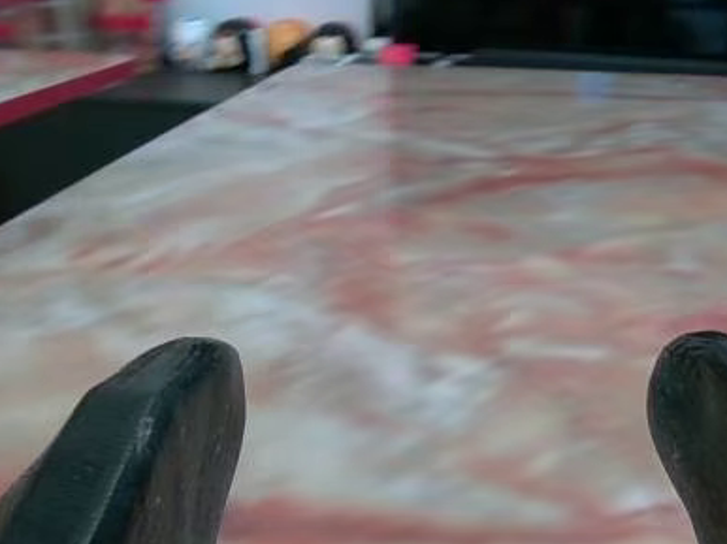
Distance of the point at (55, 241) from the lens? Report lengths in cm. 39.5 cm.
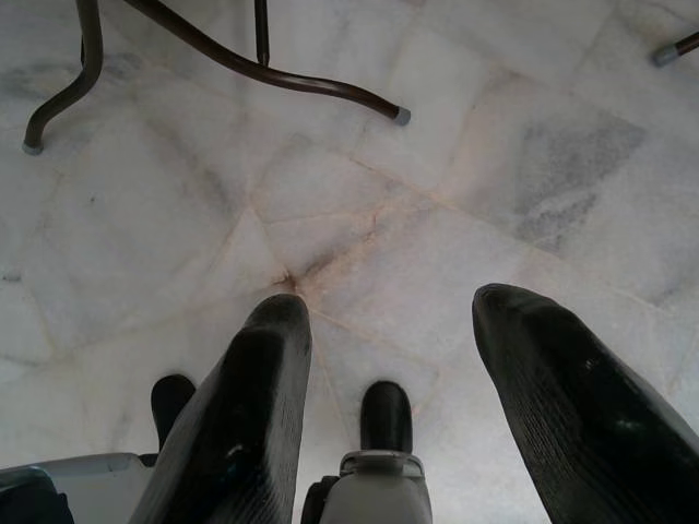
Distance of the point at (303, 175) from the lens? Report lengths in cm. 72.7 cm.
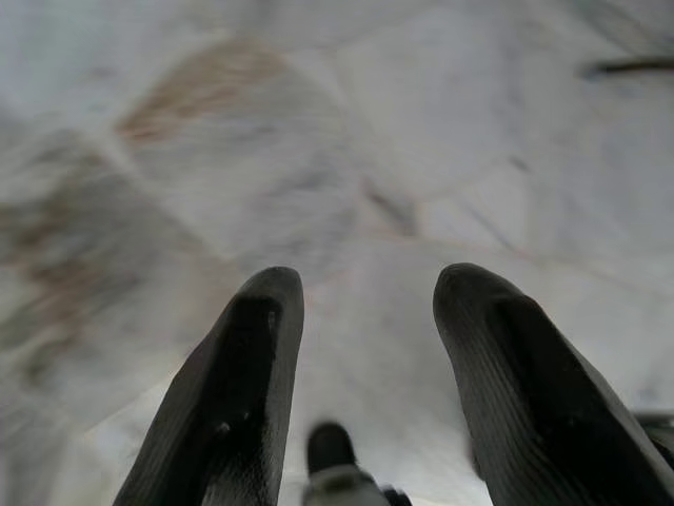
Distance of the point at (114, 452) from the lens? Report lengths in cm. 61.7 cm.
